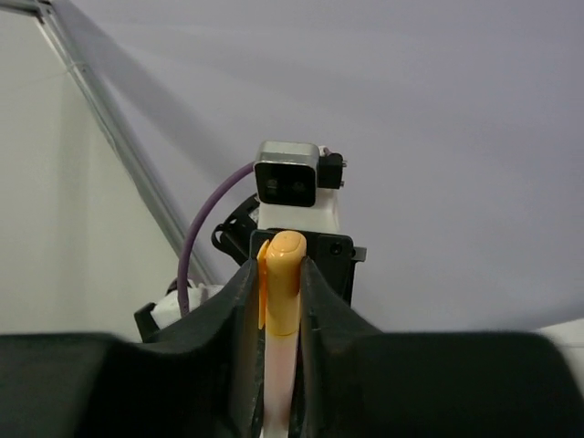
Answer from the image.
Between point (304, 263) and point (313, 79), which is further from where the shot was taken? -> point (313, 79)
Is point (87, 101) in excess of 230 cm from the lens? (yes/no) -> no
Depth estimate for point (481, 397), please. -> roughly 3.0 cm
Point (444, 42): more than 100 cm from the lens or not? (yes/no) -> no
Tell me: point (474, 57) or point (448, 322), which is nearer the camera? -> point (474, 57)
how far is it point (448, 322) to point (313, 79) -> roughly 50.6 cm
